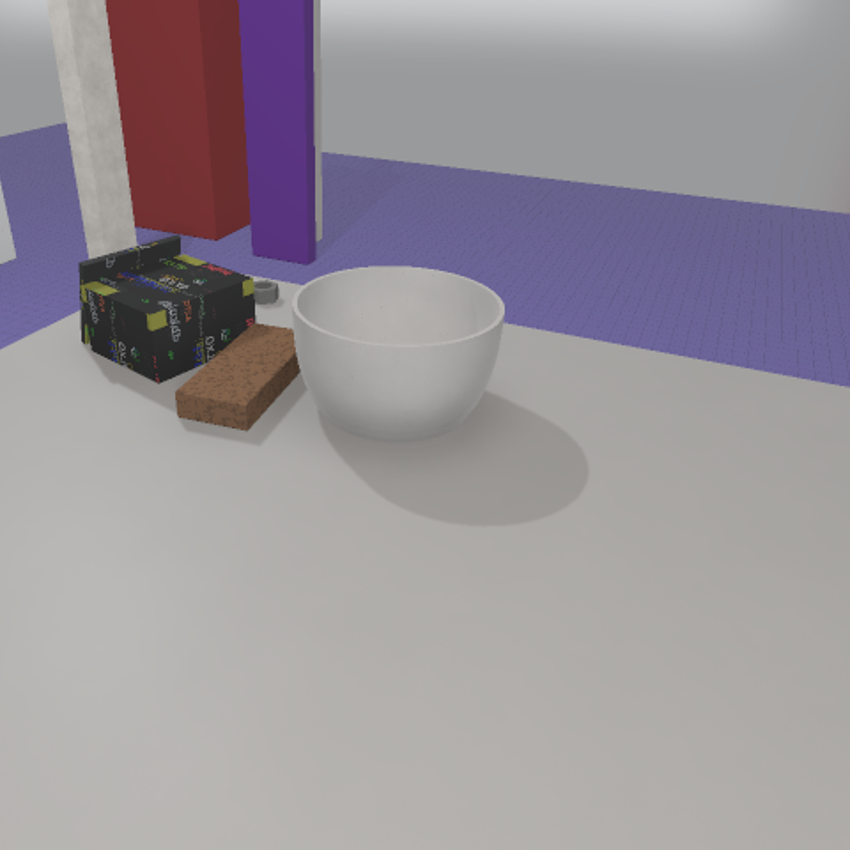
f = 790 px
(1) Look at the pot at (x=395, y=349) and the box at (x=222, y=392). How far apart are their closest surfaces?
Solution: 1.6 cm
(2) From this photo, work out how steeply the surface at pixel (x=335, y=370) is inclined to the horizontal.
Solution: 86 degrees
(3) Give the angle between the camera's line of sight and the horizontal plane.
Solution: 31 degrees
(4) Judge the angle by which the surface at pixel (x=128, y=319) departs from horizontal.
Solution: 90 degrees
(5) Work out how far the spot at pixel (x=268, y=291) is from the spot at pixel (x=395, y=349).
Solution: 28.4 cm
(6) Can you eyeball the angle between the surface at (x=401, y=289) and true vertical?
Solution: 2 degrees
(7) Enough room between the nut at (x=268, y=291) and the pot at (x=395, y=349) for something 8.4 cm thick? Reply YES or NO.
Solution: YES
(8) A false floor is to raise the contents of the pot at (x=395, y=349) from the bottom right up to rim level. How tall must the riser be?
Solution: 7.3 cm
